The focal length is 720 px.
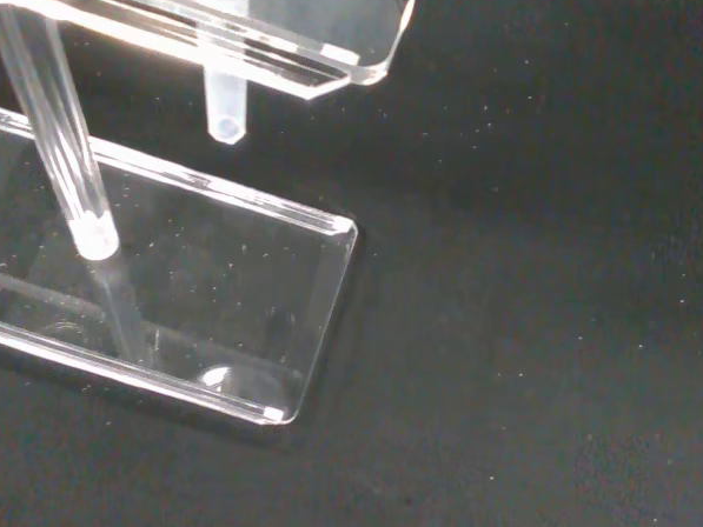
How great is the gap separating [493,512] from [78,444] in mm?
157

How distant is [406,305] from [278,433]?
78mm

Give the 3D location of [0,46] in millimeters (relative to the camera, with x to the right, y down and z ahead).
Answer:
(-93, -58, 193)

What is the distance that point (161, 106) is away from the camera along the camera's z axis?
342 millimetres

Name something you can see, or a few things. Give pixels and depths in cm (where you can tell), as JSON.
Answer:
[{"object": "transparent funnel stand", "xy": [183, 300]}, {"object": "table", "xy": [536, 337], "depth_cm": 31.4}]

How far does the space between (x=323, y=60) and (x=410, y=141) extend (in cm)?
23.7

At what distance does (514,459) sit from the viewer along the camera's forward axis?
28.6 cm

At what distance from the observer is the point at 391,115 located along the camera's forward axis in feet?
1.185

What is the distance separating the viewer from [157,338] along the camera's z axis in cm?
28.5

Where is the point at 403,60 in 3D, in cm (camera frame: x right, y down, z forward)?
(2.7, -10.7, 38.1)

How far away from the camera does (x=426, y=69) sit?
380 mm

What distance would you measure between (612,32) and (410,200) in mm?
176

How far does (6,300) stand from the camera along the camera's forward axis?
28.3 cm

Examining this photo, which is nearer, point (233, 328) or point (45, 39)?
point (45, 39)

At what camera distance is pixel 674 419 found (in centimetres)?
30.5

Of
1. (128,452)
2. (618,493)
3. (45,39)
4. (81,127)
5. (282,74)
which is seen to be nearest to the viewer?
(282,74)

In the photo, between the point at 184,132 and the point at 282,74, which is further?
the point at 184,132

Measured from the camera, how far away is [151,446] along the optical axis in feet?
0.877
